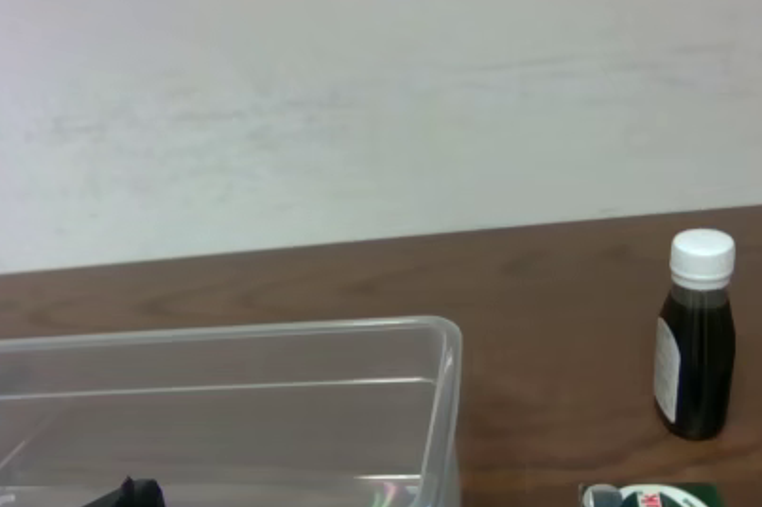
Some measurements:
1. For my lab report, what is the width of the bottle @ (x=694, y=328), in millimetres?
My estimate is 38 mm.
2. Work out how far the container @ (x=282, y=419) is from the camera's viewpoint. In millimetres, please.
The container @ (x=282, y=419) sits about 332 mm away.
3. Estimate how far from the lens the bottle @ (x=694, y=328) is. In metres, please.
0.306 m, roughly.
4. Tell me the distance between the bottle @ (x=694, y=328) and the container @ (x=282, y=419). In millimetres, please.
Roughly 221 mm.
